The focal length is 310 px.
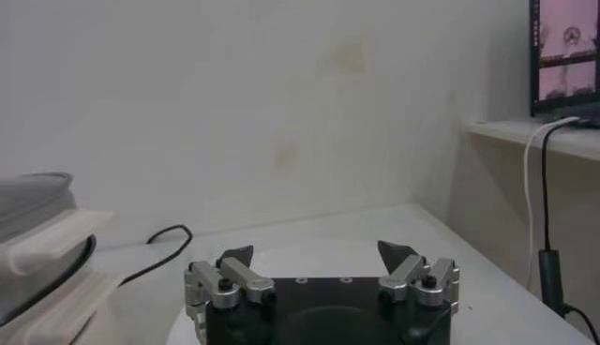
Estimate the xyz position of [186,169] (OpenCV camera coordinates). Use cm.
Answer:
(-23.7, -1.8, 62.8)

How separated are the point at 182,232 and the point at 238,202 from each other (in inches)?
5.58

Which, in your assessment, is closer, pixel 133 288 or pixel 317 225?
pixel 133 288

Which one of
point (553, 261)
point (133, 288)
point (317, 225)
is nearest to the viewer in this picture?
point (553, 261)

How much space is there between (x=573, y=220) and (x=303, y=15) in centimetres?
68.2

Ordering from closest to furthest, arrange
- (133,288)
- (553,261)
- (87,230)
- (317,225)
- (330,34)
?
(87,230) → (553,261) → (133,288) → (330,34) → (317,225)

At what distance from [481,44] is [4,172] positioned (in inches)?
38.21

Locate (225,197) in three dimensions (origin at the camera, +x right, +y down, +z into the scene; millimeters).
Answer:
(-162, 40, 651)

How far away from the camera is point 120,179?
626mm

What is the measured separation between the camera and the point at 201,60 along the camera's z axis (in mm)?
570

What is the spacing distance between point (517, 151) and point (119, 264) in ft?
2.80

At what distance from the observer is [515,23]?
590 mm

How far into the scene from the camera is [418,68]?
603 mm

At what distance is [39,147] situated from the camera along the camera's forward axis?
0.60 metres

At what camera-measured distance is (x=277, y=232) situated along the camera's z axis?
24.63 inches

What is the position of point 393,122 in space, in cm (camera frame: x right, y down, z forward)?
(18.6, -11.4, 63.0)

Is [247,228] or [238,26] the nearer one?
[238,26]

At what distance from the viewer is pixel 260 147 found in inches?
24.64

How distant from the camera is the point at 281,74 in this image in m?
0.59

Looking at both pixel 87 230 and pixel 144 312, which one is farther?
pixel 144 312

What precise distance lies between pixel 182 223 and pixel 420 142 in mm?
535

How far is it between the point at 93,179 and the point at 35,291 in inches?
17.83

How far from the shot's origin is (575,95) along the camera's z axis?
54.8 centimetres
